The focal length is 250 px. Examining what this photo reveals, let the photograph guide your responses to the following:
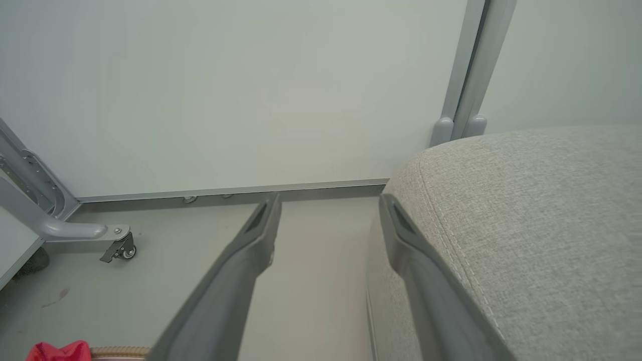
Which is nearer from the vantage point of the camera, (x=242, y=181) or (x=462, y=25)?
(x=462, y=25)

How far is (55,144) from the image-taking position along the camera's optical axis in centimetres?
52.9

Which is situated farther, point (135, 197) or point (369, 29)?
point (135, 197)

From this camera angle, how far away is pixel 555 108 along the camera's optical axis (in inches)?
19.31

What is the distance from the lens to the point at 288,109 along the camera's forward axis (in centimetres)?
49.0

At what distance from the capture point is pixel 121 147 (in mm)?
539

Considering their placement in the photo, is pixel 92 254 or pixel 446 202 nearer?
pixel 446 202

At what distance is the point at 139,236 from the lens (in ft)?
2.041

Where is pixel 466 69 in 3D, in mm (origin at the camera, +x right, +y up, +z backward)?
(271, 205, -448)

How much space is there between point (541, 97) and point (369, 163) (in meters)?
0.367

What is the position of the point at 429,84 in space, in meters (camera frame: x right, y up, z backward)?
(0.206, 0.182, -0.462)

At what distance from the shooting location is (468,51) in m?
0.427

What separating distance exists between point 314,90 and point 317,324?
16.98 inches

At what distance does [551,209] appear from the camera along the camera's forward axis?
0.537ft

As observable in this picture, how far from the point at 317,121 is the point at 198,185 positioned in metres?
0.344

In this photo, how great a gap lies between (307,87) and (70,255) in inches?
28.32

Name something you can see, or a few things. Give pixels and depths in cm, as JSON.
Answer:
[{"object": "wall", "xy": [250, 89], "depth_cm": 46.6}]

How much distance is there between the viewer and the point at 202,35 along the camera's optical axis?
40.3 cm
